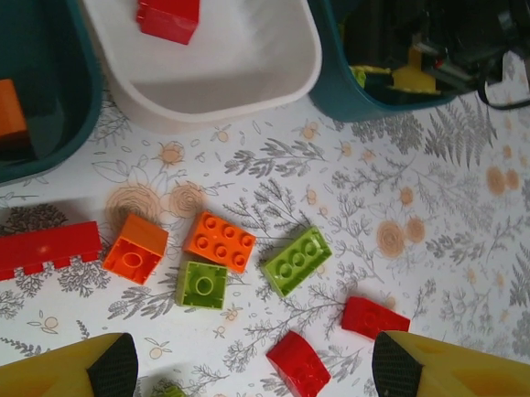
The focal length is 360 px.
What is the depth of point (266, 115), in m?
0.325
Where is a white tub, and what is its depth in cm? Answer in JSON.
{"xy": [226, 89], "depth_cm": 30.6}
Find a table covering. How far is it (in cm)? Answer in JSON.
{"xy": [463, 273], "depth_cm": 42.0}
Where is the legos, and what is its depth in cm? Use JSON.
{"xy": [220, 241], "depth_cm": 26.9}
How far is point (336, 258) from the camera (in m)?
0.340
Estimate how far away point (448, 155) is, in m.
0.434
